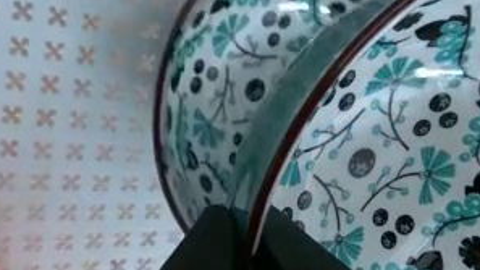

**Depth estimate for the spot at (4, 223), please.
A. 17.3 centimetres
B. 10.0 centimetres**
A. 17.3 centimetres

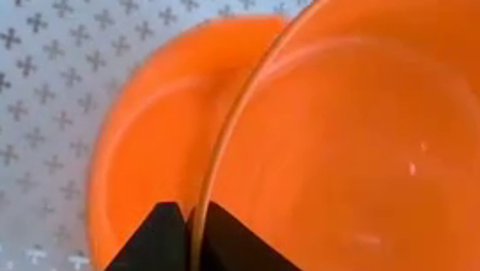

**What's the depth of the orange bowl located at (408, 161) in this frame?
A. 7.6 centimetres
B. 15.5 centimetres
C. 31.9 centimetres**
B. 15.5 centimetres

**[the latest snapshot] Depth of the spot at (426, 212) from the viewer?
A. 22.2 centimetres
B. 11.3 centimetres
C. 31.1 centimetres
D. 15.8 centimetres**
D. 15.8 centimetres

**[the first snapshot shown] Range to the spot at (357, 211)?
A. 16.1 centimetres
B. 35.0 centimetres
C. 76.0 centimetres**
A. 16.1 centimetres

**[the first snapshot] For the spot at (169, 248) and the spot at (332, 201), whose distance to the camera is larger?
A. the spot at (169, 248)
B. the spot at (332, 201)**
A. the spot at (169, 248)

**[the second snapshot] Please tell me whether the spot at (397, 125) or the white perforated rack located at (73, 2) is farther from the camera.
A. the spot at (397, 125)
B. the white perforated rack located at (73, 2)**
B. the white perforated rack located at (73, 2)

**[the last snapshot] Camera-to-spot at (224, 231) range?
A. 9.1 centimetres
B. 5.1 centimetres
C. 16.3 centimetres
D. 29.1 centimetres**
A. 9.1 centimetres

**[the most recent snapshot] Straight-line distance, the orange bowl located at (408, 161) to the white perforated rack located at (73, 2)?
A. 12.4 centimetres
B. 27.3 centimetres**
A. 12.4 centimetres

